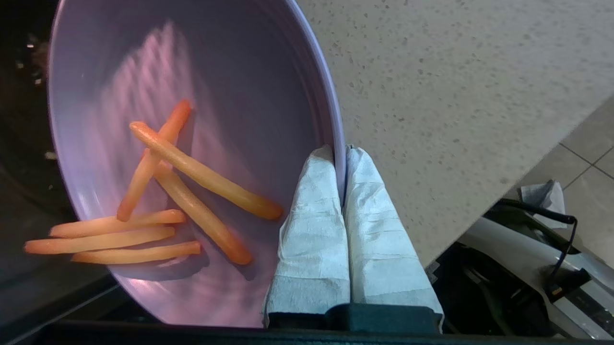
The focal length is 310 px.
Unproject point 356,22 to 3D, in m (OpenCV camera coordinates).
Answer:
(0.036, -0.112, 0.223)

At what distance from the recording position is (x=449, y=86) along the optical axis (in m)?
0.211

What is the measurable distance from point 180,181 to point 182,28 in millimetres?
86

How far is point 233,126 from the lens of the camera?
0.173 metres

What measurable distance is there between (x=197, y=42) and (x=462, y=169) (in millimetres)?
194

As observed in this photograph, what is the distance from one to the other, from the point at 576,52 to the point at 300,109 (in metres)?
0.176

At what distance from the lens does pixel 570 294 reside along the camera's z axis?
0.666 metres

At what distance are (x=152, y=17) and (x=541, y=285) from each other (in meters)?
0.942

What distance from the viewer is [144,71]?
18.4cm

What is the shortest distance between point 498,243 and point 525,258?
68 mm

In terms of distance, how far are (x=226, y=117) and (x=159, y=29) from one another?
0.064 metres

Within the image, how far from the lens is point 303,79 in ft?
0.446

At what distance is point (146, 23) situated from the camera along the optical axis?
0.567 ft

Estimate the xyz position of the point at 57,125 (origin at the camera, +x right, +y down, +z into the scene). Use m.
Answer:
(-0.151, -0.030, 0.182)

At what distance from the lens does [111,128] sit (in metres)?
0.194

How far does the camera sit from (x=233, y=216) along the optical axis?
17.6 cm

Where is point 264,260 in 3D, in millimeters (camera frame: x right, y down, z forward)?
(-24, 48, 171)

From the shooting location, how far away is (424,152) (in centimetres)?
22.7

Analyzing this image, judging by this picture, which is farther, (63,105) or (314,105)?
(63,105)

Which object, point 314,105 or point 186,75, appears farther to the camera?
point 186,75
